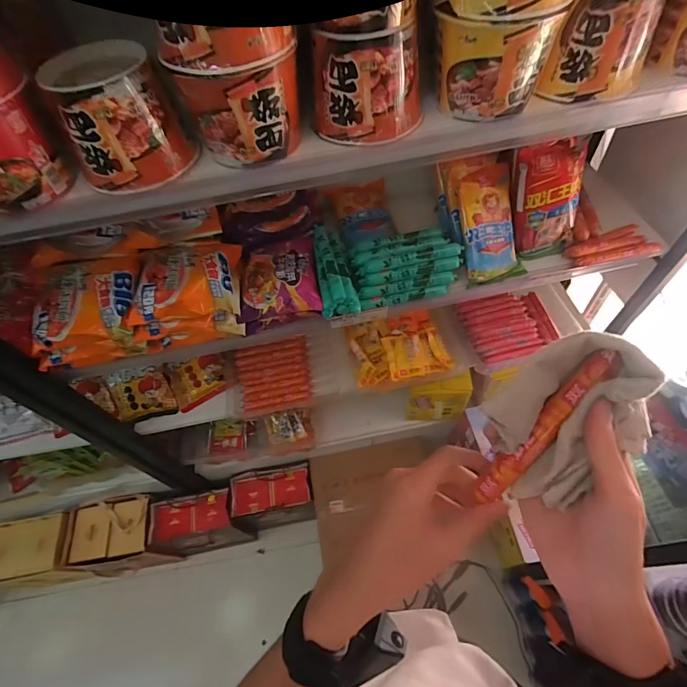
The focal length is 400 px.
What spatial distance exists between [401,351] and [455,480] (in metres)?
0.60

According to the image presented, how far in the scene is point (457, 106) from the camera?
48.2 centimetres

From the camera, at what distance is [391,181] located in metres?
0.93

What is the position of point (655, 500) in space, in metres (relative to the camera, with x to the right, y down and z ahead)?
(1.034, 0.519, 1.310)

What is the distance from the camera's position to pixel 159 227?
669 millimetres

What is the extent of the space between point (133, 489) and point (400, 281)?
45.24 inches

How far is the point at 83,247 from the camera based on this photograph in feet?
2.26

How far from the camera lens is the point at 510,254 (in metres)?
0.72

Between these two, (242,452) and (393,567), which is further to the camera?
(242,452)

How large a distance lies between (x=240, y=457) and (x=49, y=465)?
0.52 meters

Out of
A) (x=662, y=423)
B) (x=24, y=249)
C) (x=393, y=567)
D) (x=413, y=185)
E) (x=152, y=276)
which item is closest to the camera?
(x=393, y=567)

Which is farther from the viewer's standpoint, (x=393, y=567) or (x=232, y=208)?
(x=232, y=208)

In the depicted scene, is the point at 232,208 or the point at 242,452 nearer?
the point at 232,208

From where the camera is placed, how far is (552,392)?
29.3 cm

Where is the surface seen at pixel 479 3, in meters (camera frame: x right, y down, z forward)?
(0.134, -0.336, 0.390)

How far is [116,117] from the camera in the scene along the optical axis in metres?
0.41

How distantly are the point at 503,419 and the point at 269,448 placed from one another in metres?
1.05

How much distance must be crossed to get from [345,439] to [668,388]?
3.036ft

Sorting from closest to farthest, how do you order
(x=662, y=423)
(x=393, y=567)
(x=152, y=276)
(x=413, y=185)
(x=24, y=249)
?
(x=393, y=567)
(x=152, y=276)
(x=24, y=249)
(x=413, y=185)
(x=662, y=423)

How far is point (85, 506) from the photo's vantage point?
1316 mm

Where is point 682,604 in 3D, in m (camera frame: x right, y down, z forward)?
(0.537, 0.413, 0.626)

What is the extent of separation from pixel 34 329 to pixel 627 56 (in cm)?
89.4

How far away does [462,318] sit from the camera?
941 millimetres
